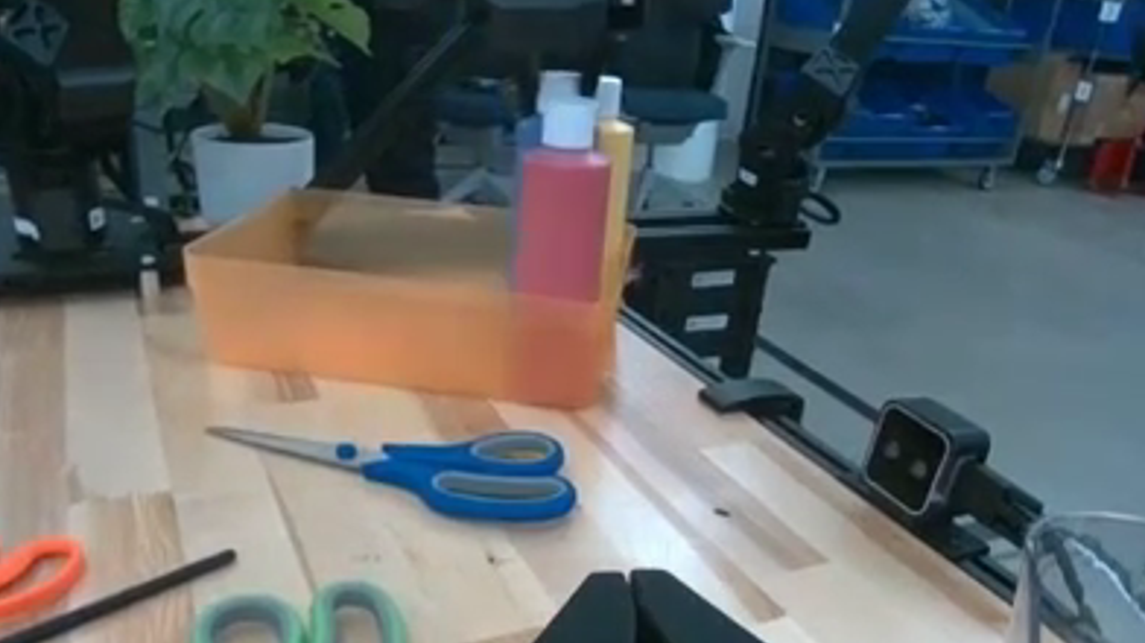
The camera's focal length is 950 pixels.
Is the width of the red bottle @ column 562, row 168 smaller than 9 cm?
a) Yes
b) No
a)
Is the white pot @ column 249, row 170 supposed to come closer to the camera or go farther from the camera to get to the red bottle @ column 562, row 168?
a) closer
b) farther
a)
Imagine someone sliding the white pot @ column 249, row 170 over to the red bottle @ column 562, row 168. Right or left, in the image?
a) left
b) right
b)
